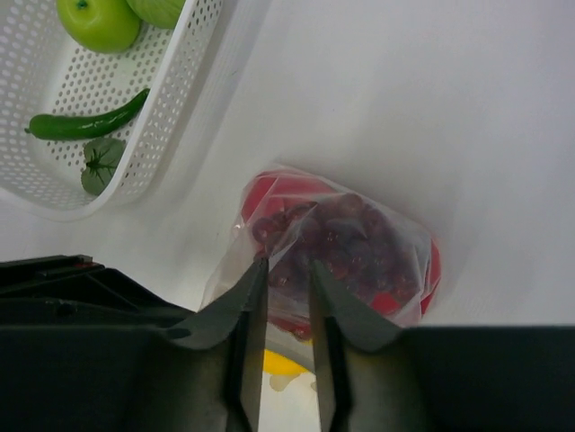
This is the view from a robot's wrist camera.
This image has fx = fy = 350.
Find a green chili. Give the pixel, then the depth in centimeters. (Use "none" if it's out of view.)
(85,121), 42 centimeters

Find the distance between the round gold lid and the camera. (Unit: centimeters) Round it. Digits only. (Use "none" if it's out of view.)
none

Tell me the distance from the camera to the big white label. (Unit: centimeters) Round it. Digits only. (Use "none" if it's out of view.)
none

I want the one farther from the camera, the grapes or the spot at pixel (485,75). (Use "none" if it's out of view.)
spot at pixel (485,75)

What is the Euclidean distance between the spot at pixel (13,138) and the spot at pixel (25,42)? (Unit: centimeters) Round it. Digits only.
12

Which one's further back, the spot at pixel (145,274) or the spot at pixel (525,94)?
spot at pixel (145,274)

